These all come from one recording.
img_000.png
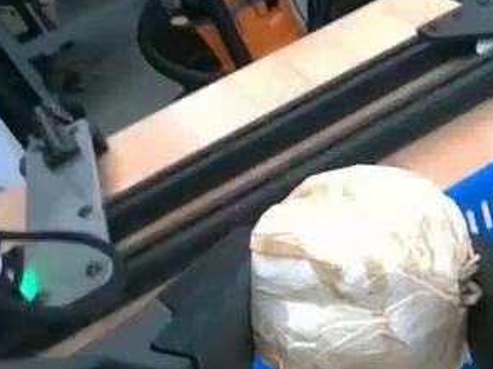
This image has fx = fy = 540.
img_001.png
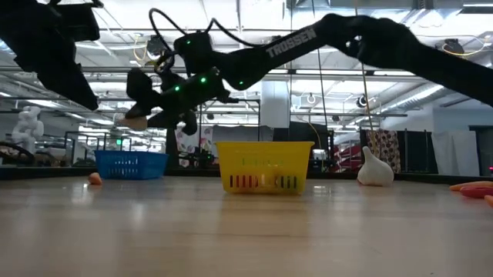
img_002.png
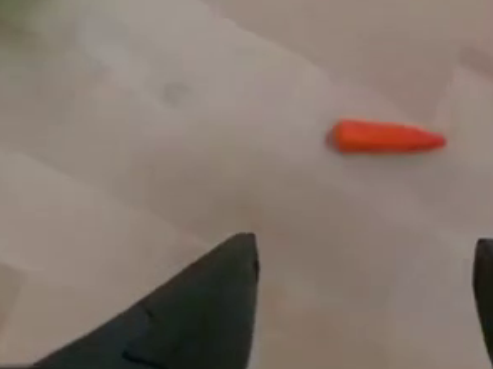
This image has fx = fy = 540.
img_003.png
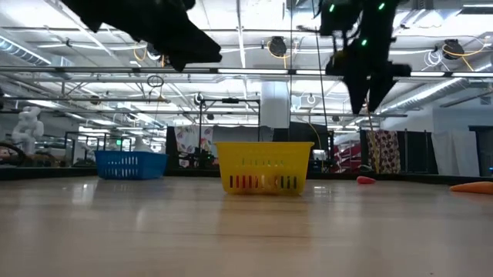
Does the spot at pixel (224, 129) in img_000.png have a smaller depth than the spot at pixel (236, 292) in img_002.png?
Nope

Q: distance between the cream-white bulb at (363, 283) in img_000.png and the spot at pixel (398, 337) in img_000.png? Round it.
~0.01 m

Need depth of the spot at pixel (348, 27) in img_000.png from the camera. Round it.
~0.45 m

